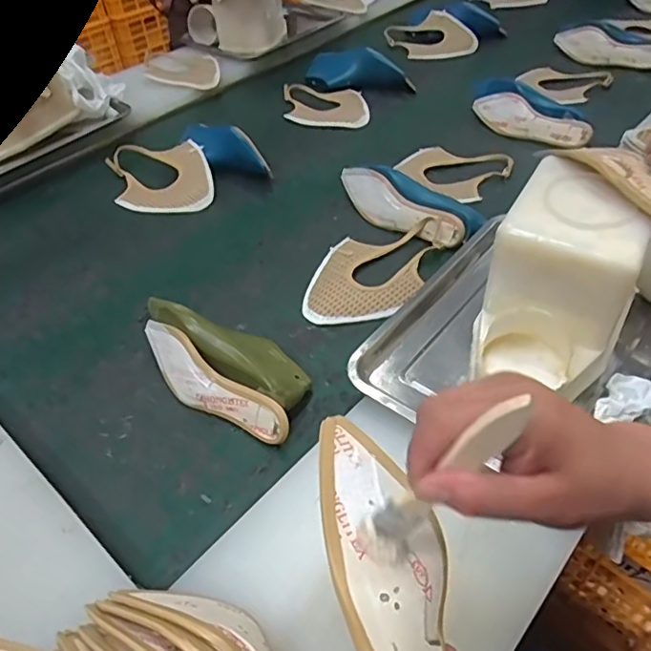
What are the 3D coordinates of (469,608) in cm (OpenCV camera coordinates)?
(12.2, 24.0, 46.5)

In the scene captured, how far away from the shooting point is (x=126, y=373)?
72.6 centimetres

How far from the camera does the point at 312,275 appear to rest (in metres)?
0.842

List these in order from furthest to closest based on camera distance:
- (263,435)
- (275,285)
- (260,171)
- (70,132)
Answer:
1. (70,132)
2. (260,171)
3. (275,285)
4. (263,435)

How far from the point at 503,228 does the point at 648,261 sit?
245 mm

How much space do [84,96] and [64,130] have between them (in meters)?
0.083

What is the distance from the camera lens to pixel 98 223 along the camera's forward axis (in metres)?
0.991

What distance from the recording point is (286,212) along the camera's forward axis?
966 millimetres

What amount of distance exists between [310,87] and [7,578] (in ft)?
4.000

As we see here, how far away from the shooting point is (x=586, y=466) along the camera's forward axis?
25.7 centimetres

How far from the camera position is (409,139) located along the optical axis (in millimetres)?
1219

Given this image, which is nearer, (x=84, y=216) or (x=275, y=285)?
(x=275, y=285)

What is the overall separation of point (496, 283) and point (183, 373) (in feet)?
1.241

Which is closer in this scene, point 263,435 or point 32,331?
point 263,435

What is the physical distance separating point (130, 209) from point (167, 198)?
0.230ft

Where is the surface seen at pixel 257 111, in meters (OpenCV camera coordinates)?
(-0.161, -0.505, 1.294)

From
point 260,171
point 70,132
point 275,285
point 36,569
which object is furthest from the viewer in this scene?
point 70,132

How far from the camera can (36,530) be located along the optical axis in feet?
1.691

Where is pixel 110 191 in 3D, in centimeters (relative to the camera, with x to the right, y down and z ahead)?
(-41.9, -26.1, 106.9)

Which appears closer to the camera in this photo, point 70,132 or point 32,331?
point 32,331

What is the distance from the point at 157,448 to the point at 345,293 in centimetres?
33.3

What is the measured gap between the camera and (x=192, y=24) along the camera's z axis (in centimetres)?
147.8

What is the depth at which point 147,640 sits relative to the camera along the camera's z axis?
1.278ft
